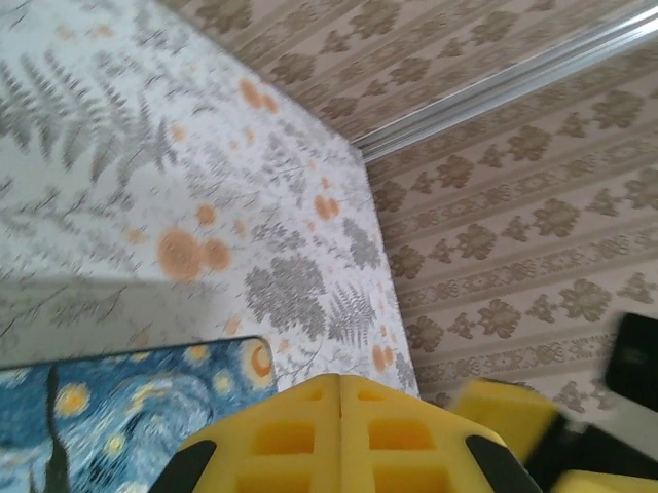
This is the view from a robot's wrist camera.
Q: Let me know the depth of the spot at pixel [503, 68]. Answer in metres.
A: 0.699
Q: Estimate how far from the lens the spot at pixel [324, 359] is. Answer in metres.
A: 0.472
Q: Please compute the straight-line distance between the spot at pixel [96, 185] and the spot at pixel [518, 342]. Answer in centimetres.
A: 64.9
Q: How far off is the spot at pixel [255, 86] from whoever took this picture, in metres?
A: 0.523
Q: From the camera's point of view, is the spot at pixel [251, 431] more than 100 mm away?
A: no
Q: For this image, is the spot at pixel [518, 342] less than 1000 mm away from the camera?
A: yes
